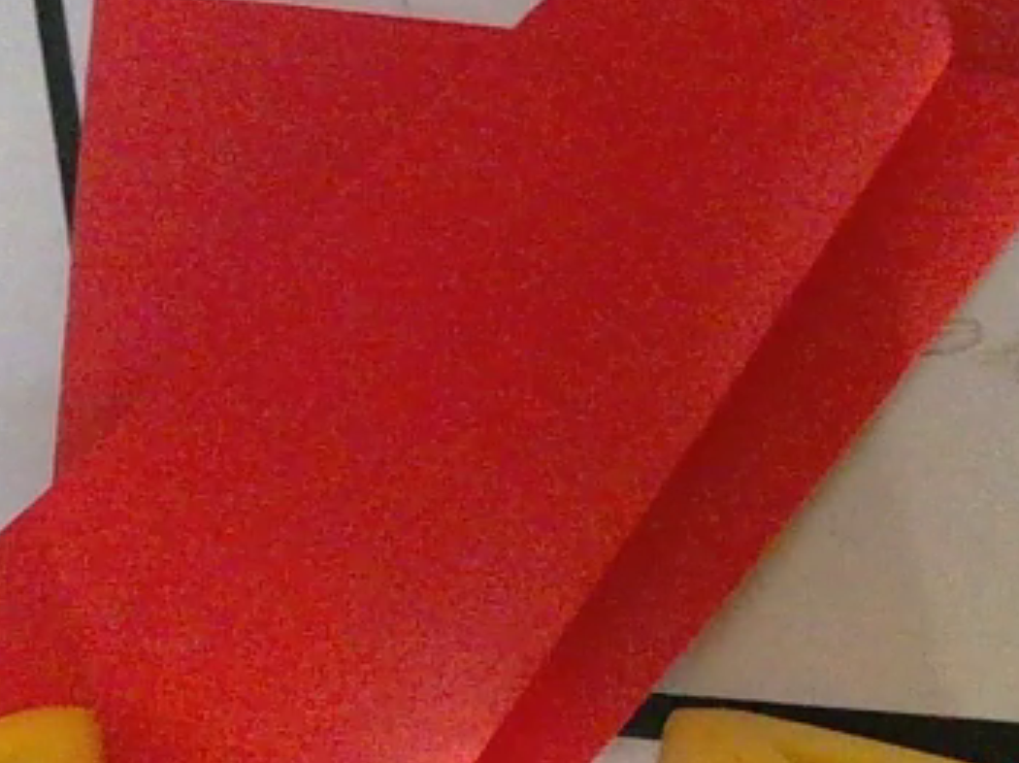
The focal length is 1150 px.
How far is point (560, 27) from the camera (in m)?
0.079
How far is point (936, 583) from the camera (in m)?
0.080
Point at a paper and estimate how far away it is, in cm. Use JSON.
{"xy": [414, 310], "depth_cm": 8.4}
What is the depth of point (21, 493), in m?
0.124
